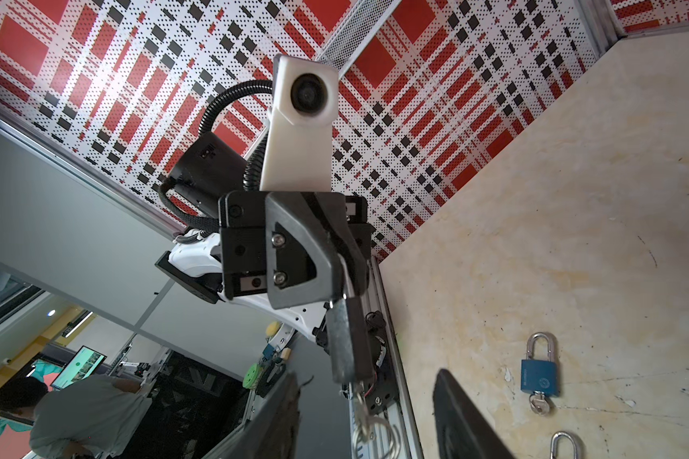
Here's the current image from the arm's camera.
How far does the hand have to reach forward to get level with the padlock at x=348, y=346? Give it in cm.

About 1.1 cm

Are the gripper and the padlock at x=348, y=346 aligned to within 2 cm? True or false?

True

